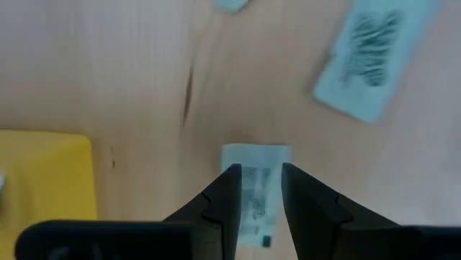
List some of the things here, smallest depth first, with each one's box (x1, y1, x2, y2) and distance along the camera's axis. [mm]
yellow box: [0, 130, 97, 259]; 86 mm
white printed packet: [314, 0, 438, 123]; 108 mm
white printed packet: [221, 144, 292, 248]; 120 mm

